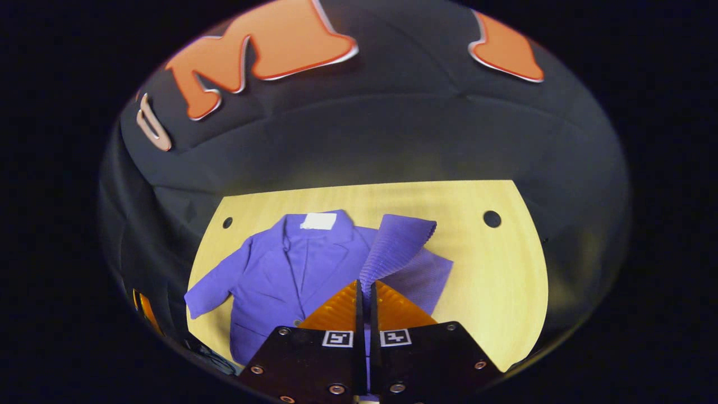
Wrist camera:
Query: Work out how far the purple jacket at (286, 269) is from the point at (386, 116).
Result: 40.6cm
Query: What is the depth value of the point at (386, 116)?
Result: 27.3cm
Query: So how far away from us is the point at (265, 116) in this picture?
Result: 25.9cm
